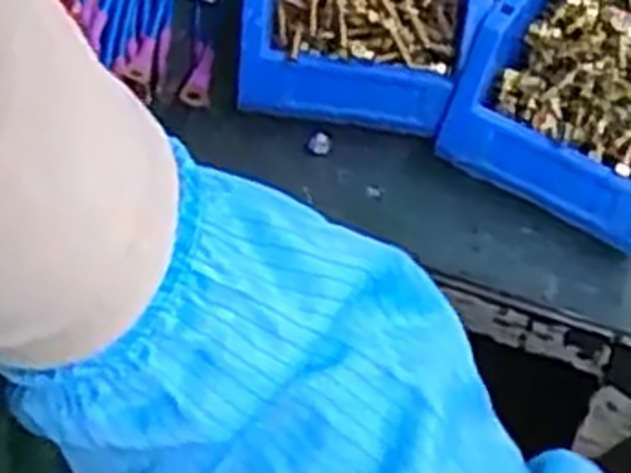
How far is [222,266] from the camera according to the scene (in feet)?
1.03

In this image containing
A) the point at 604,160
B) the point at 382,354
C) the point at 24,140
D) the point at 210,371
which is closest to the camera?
the point at 24,140

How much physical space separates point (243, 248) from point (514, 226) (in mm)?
209

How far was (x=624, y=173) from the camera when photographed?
1.527ft

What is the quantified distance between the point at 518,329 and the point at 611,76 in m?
0.12

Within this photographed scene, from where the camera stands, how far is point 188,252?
312 mm

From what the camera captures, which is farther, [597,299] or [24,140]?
[597,299]

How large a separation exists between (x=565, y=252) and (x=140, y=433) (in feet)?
0.79

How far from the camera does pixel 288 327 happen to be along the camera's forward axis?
1.036ft

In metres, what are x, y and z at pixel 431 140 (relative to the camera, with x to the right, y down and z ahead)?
(0.052, -0.043, 0.504)

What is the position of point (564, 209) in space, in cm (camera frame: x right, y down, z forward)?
(10.6, -1.1, 47.9)

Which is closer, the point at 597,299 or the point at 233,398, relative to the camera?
the point at 233,398

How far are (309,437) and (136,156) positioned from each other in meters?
0.10

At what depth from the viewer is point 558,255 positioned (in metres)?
0.49

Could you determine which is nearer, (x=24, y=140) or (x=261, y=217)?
(x=24, y=140)

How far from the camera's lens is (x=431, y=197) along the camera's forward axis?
1.680 feet

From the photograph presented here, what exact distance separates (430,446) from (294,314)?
5.4 cm

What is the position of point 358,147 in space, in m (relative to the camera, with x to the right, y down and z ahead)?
(0.020, -0.040, 0.517)

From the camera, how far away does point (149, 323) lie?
30.6 cm

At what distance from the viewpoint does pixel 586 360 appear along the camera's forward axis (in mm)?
490

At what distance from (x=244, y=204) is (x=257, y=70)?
7.39 inches

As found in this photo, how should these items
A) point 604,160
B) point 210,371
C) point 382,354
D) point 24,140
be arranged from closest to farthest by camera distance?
point 24,140 → point 210,371 → point 382,354 → point 604,160

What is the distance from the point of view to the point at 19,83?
27.4 centimetres
